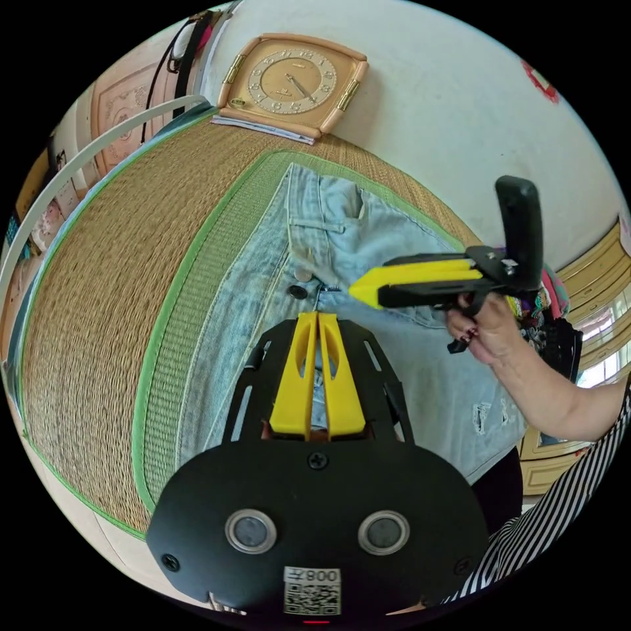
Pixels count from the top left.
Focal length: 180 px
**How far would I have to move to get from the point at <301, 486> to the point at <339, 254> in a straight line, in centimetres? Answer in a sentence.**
The 3D distance between the point at <301, 486> and the point at <339, 254> comes to 28.3 centimetres.

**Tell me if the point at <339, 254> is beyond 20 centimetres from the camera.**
yes

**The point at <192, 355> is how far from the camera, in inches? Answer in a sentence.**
The point at <192, 355> is at a depth of 6.7 inches.

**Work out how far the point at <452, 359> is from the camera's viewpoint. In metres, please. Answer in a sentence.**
From the viewpoint of this photo, the point at <452, 359> is 0.327 metres away.

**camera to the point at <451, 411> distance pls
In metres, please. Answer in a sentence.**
From the viewpoint of this photo, the point at <451, 411> is 0.283 metres away.

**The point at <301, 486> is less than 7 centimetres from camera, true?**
yes

